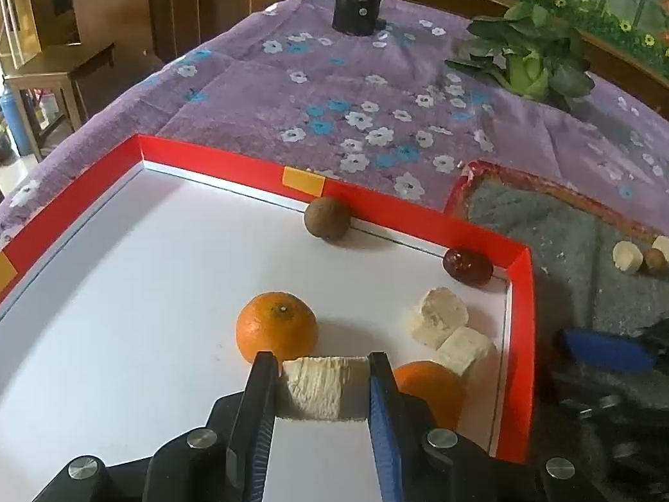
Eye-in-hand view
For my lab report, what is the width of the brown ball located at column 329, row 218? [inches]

Around 1.0in.

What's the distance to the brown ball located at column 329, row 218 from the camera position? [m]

Around 0.208m.

